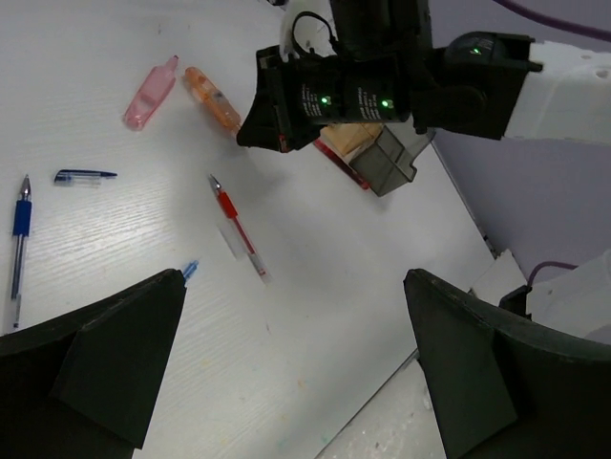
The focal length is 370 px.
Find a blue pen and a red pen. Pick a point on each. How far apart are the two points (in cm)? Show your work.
Blue pen: pixel (24, 205), depth: about 29.8 cm
Red pen: pixel (221, 195), depth: about 40.8 cm
Gap across the image: about 13.6 cm
Depth gap = 40.8 - 29.8 = 11.0 cm
Total distance = sqrt(gap across the image^2 + depth gap^2) = sqrt(13.6^2 + 11.0^2) = 17.5 cm
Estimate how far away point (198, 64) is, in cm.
45.8
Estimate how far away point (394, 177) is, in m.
0.536
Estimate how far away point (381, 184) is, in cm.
55.7
